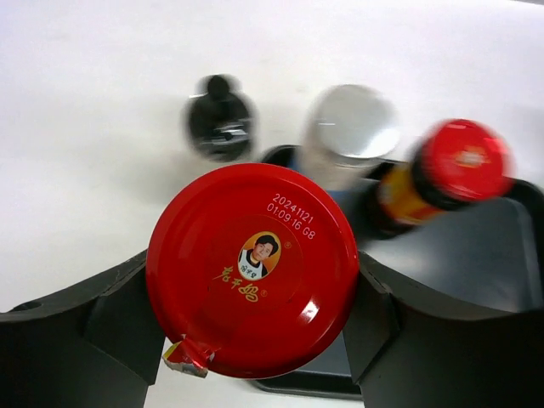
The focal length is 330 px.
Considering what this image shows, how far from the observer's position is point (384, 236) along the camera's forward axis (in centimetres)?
36.4

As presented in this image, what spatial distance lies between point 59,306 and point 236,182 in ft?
0.185

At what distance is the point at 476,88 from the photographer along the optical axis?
1.442ft

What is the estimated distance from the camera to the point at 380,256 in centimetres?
35.7

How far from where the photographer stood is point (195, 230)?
101 millimetres

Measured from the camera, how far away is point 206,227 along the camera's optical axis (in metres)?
0.101

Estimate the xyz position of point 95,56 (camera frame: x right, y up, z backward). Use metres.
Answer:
(-0.205, 0.183, -0.394)

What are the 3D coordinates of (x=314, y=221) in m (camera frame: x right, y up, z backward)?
(0.015, -0.004, -0.103)

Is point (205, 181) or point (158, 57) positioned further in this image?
point (158, 57)

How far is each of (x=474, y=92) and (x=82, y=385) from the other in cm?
52.3

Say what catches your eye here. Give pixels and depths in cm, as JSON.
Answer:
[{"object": "silver-capped jar", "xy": [348, 127], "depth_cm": 22.5}, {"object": "red-capped jar", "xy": [252, 268], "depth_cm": 9.9}, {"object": "red-capped chilli bottle", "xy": [455, 166], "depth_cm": 24.2}, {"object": "black-capped bottle", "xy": [219, 127], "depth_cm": 25.3}]

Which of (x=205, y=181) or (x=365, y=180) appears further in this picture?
(x=365, y=180)

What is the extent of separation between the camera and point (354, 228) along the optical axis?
364 millimetres

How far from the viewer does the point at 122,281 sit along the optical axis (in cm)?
9.2

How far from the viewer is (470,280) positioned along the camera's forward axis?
35.9cm

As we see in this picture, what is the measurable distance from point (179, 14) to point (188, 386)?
0.436 metres

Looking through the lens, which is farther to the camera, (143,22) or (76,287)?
(143,22)

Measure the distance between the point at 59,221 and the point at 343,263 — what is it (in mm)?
328
